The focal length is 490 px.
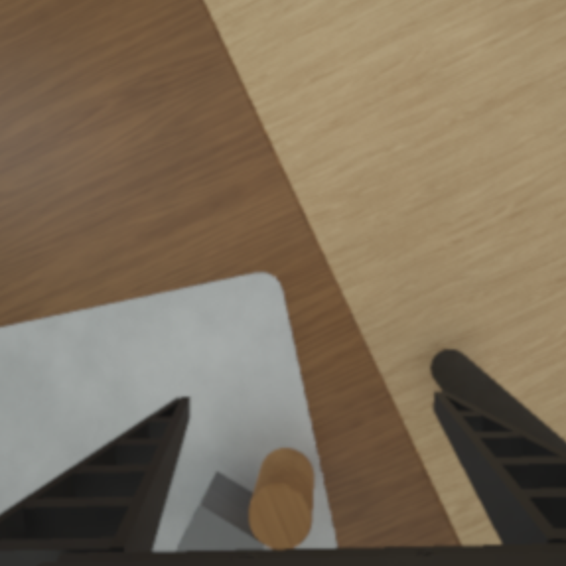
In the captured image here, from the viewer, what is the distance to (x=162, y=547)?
0.978 ft

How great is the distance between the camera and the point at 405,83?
1090mm

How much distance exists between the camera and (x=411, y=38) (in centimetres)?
107.7

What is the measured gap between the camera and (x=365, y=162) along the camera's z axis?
1118 mm

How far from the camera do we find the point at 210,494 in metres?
0.27

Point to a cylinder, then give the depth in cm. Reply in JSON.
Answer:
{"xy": [283, 499], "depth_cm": 24.6}

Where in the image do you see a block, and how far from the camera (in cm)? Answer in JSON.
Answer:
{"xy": [221, 519], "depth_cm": 25.6}
